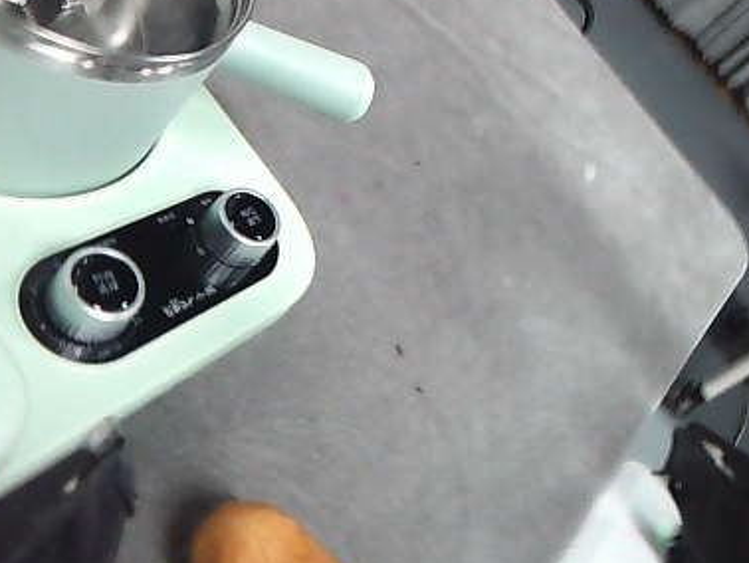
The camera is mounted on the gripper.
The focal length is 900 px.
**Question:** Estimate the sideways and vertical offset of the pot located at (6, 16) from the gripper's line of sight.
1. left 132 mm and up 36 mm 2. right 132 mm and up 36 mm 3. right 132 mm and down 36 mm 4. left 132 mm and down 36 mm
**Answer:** 1.

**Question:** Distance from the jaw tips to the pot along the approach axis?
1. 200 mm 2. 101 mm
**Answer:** 1.

